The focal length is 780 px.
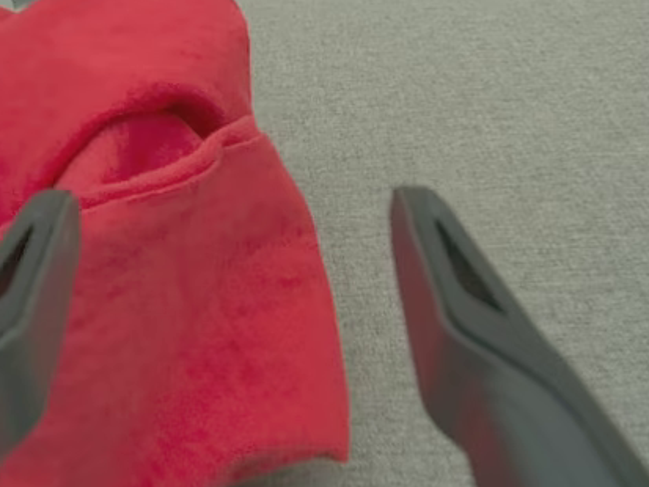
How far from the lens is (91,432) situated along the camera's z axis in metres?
0.14

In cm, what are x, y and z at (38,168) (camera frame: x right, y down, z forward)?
(-6.3, -1.6, 16.4)

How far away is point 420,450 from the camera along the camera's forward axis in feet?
0.67

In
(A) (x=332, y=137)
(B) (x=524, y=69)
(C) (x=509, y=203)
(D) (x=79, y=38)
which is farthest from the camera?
(B) (x=524, y=69)

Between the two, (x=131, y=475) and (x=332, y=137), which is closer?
(x=131, y=475)

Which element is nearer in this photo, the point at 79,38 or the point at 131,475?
the point at 131,475

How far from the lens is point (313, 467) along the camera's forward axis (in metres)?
0.20

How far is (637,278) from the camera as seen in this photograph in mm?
248

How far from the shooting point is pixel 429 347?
0.09 m

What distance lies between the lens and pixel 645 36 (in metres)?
0.37

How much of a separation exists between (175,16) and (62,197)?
0.11m

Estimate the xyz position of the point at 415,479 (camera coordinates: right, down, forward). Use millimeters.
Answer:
(21, 56, 199)

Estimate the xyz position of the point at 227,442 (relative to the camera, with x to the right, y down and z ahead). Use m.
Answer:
(-0.020, 0.041, 0.165)

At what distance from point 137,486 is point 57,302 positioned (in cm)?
7.4

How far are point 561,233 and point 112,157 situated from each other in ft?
0.51

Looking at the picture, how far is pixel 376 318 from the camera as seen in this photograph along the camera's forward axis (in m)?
0.23

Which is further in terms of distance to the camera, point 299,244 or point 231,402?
point 299,244

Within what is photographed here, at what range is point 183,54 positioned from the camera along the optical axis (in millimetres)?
185

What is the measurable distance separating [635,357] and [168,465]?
0.13 m

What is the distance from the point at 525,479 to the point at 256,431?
0.10m

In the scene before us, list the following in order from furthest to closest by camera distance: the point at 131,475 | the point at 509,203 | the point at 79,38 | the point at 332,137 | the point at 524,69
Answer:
the point at 524,69 → the point at 332,137 → the point at 509,203 → the point at 79,38 → the point at 131,475

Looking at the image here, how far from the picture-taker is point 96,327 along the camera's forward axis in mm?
138

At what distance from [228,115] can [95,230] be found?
0.06m
